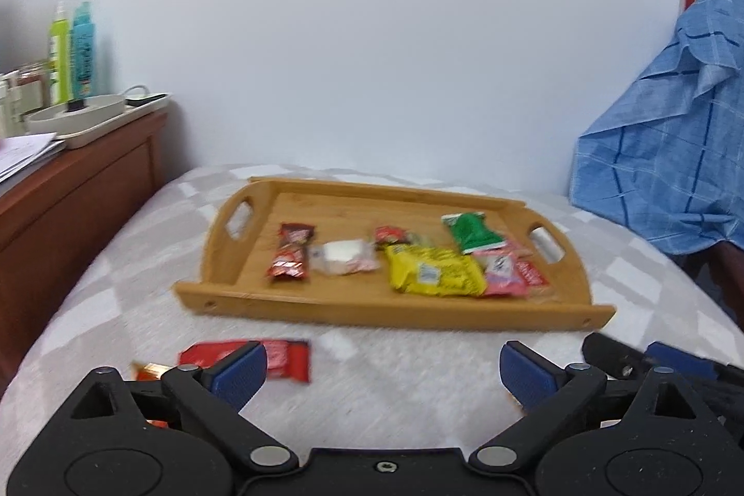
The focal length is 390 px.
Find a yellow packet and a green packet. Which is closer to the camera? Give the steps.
Yellow packet: pixel (432, 271), depth ≈ 33.3 cm
Green packet: pixel (469, 229), depth ≈ 41.0 cm
Comparison: 33.3 < 41.0
Closer: yellow packet
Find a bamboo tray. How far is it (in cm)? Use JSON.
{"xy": [345, 301], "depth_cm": 28.7}
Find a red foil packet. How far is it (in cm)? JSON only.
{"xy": [288, 358], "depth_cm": 25.3}
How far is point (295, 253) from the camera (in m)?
0.34
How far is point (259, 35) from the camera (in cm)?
58.1
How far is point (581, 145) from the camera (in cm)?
72.2
